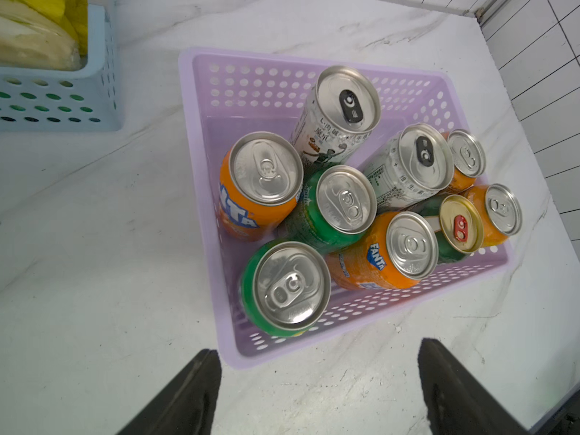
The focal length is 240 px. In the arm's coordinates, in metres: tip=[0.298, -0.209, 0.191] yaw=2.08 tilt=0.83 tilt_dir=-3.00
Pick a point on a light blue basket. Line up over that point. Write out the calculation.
Light blue basket: at (24, 109)
Going straight down, the gripper lands at: (266, 333)
Gap right in the image ≈ -0.193 m
Gap up in the image ≈ 0.159 m
Image right, in the arm's axes = (cos(yaw), sin(yaw)) = (cos(2.08), sin(2.08)) = (-0.487, 0.873)
Image up, in the arm's axes = (-sin(yaw), cos(yaw)) = (-0.873, -0.487)
Move = gap right * image right + gap up * image up = -0.193 * (-0.487, 0.873) + 0.159 * (-0.873, -0.487) = (-0.045, -0.246) m
Goal = tip + move = (0.298, -0.209) + (-0.045, -0.246) = (0.253, -0.455) m
Distance to move = sqrt((-0.045)^2 + (-0.246)^2) = 0.250 m
Already lined up (within 0.02 m)? 0.250 >= 0.02, so no
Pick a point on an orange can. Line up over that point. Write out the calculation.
Orange can: at (261, 175)
Going straight down, the gripper lands at: (266, 333)
Gap right in the image ≈ -0.011 m
Gap up in the image ≈ 0.098 m
Image right, in the arm's axes = (cos(yaw), sin(yaw)) = (cos(2.08), sin(2.08)) = (-0.487, 0.873)
Image up, in the arm's axes = (-sin(yaw), cos(yaw)) = (-0.873, -0.487)
Move = gap right * image right + gap up * image up = -0.011 * (-0.487, 0.873) + 0.098 * (-0.873, -0.487) = (-0.080, -0.057) m
Goal = tip + move = (0.298, -0.209) + (-0.080, -0.057) = (0.218, -0.266) m
Distance to move = sqrt((-0.080)^2 + (-0.057)^2) = 0.098 m
Already lined up (within 0.02 m)? 0.098 >= 0.02, so no
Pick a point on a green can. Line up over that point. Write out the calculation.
Green can: at (331, 218)
Going straight down, the gripper lands at: (266, 333)
Gap right in the image ≈ 0.044 m
Gap up in the image ≈ 0.075 m
Image right, in the arm's axes = (cos(yaw), sin(yaw)) = (cos(2.08), sin(2.08)) = (-0.487, 0.873)
Image up, in the arm's axes = (-sin(yaw), cos(yaw)) = (-0.873, -0.487)
Move = gap right * image right + gap up * image up = 0.044 * (-0.487, 0.873) + 0.075 * (-0.873, -0.487) = (-0.087, 0.002) m
Goal = tip + move = (0.298, -0.209) + (-0.087, 0.002) = (0.211, -0.207) m
Distance to move = sqrt((-0.087)^2 + 0.002^2) = 0.087 m
Already lined up (within 0.02 m)? 0.087 >= 0.02, so no
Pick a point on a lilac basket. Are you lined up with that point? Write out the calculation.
Lilac basket: at (244, 91)
Going straight down, the gripper lands at: (266, 333)
Gap right in the image ≈ -0.022 m
Gap up in the image ≈ 0.222 m
Image right, in the arm's axes = (cos(yaw), sin(yaw)) = (cos(2.08), sin(2.08)) = (-0.487, 0.873)
Image up, in the arm's axes = (-sin(yaw), cos(yaw)) = (-0.873, -0.487)
Move = gap right * image right + gap up * image up = -0.022 * (-0.487, 0.873) + 0.222 * (-0.873, -0.487) = (-0.183, -0.127) m
Goal = tip + move = (0.298, -0.209) + (-0.183, -0.127) = (0.115, -0.336) m
Distance to move = sqrt((-0.183)^2 + (-0.127)^2) = 0.223 m
Lined up (within 0.02 m)? 0.223 >= 0.02, so no
